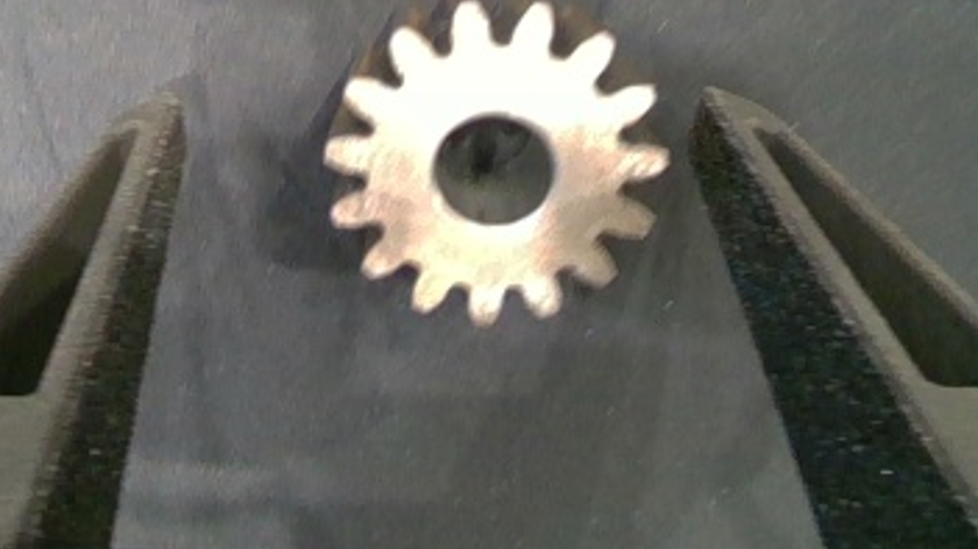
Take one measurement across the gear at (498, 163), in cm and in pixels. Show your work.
True size: about 4.4 cm
Edge pixels: (327, 163), (667, 163)
Size in the image = 667 - 327 = 340 px
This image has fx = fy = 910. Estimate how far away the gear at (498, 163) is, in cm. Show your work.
Distance from the camera = focal length * true size / size in the image = 910 * 4.4 / 340 = 11.8 cm
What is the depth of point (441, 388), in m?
0.15
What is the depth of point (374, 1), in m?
0.13
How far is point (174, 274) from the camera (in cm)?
14.8
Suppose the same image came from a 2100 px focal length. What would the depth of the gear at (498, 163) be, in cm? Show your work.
Distance from the camera = focal length * true size / size in the image = 2100 * 4.4 / 340 = 27.2 cm
